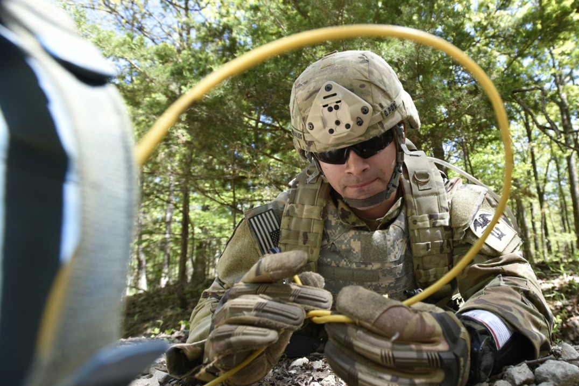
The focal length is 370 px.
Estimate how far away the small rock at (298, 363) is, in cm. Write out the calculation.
Edge pixels: (288, 367), (309, 362)
Real size ~ 3.1 cm
Size in pixels = sqrt((309 - 288)**2 + (367 - 362)**2) = 22 px
Depth = focal length * real size / size in pixels = 370 * 3.1 / 22 = 52.1 cm
